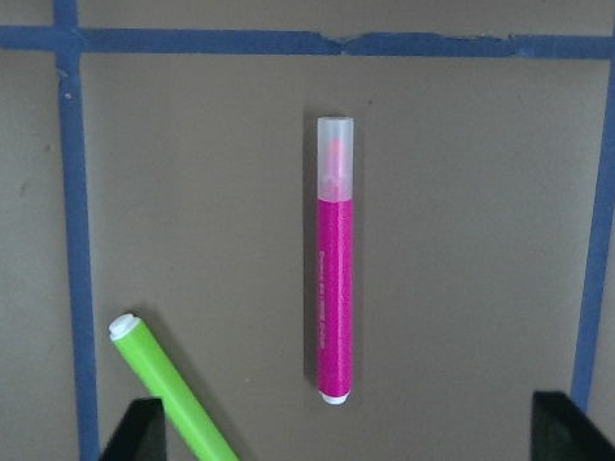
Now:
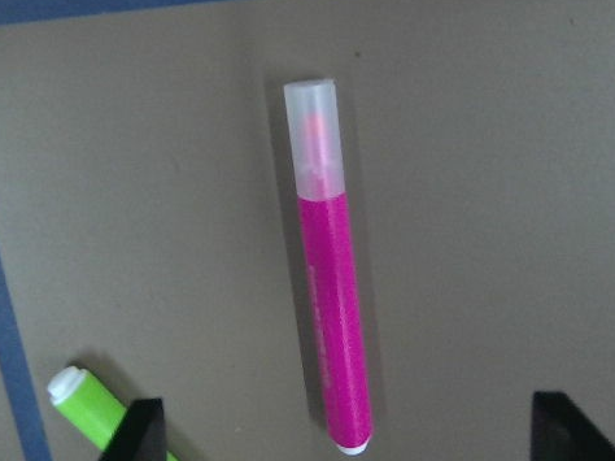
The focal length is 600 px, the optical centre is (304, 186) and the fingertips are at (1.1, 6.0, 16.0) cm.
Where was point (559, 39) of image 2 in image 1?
[510, 108]
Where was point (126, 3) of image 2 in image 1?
[214, 48]
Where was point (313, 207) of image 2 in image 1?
[328, 206]
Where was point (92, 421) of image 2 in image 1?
[140, 356]
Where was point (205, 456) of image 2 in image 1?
[220, 402]
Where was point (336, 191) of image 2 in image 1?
[346, 197]
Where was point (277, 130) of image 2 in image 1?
[308, 148]
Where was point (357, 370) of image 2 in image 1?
[345, 336]
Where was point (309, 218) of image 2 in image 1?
[324, 214]
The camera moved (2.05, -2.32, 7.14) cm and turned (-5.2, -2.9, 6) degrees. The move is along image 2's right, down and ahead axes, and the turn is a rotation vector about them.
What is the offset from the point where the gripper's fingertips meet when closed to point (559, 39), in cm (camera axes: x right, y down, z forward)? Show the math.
Same point in image 1: (510, 108)
Lens distortion: small
Corrected for the turn = (510, 108) rotated by (5.2, 2.9, -6) degrees = (536, 26)
Parallax in x = 536 - 559 = -23 px
Pixels from centre = 536 - 304 = 232 px
Depth = (focal length * move right - pixels from centre * move ahead) / parallax = (600 * 2.05 - 232 * 7.14) / (-23) = (1230 - 1656.48) / (-23) = -426.48 / (-23) = 18.5 cm
Right of the camera = (x - centre x) * depth / focal length = (559 - 304) * 18.5 / 600 = 7.9 cm
Down from the camera = (y - centre y) * depth / focal length = (39 - 186) * 18.5 / 600 = -4.5 cm
Offset = (right, down, depth) - fingertips = (7.9, -4.5, 18.5) - (1.1, 6.0, 16.0) = (6.8, -10.5, 2.5) cm
Is that point where the fingertips would close? no
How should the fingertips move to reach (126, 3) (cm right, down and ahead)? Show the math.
Same point in image 1: (214, 48)
Lens distortion: small
Corrected for the turn = (214, 48) rotated by (5.2, 2.9, -6) degrees = (226, -1)
Parallax in x = 226 - 126 = 100 px
Pixels from centre = 226 - 304 = -78 px
Depth = (focal length * move right - pixels from centre * move ahead) / parallax = (600 * 2.05 - (-78) * 7.14) / 100 = (1230 - (-556.92)) / 100 = 1786.92 / 100 = 17.9 cm
Right of the camera = (x - centre x) * depth / focal length = (126 - 304) * 17.9 / 600 = -5.3 cm
Down from the camera = (y - centre y) * depth / focal length = (3 - 186) * 17.9 / 600 = -5.5 cm
Offset = (right, down, depth) - fingertips = (-5.3, -5.5, 17.9) - (1.1, 6.0, 16.0) = (-6.4, -11.5, 1.9) cm
Is that point where the fingertips would close? no
